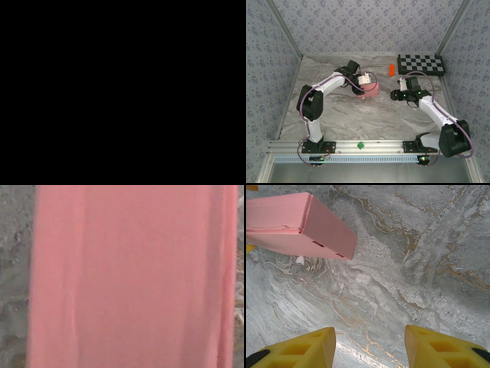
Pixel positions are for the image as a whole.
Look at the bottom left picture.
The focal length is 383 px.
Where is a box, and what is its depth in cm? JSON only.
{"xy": [132, 274], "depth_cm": 7.8}
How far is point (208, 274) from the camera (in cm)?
7.5
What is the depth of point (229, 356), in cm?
7.5
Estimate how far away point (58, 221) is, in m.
0.08
